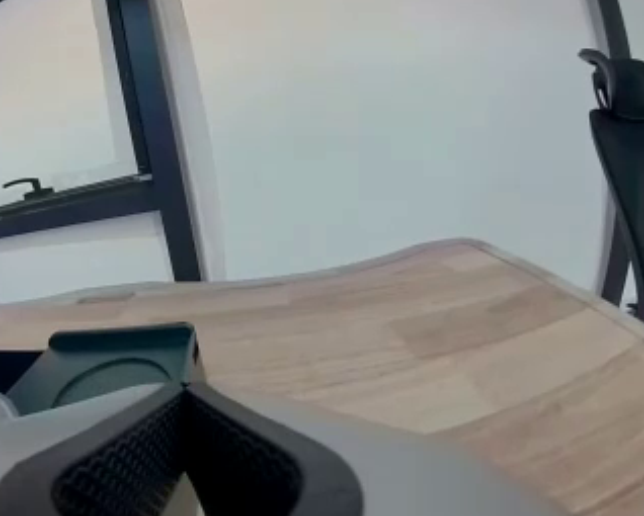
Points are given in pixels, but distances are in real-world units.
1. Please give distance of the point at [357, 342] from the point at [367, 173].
~23.9 inches
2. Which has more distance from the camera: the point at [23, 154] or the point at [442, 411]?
The point at [23, 154].
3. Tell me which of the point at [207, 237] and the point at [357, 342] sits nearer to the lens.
Going with the point at [357, 342].
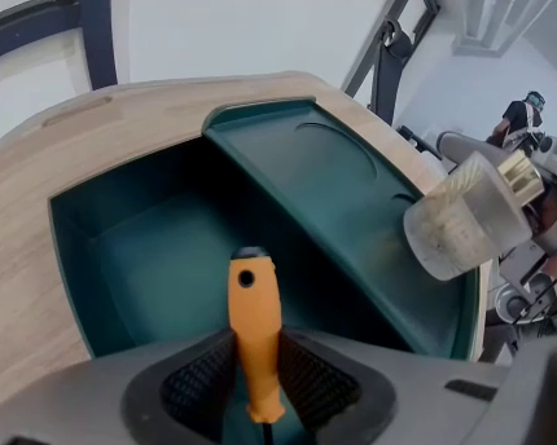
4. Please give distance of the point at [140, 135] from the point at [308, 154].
~7.9 inches
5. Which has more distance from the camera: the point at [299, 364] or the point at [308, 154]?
The point at [308, 154].
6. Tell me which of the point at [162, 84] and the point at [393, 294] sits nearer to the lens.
Going with the point at [393, 294].
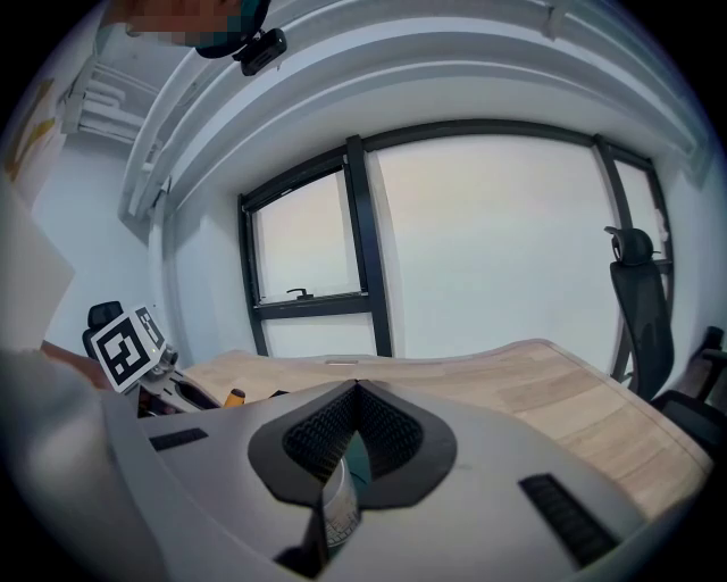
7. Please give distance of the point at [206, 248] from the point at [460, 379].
~50.9 inches
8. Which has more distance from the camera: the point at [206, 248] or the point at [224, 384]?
The point at [206, 248].
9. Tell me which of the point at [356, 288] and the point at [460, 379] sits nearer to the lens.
Going with the point at [460, 379].
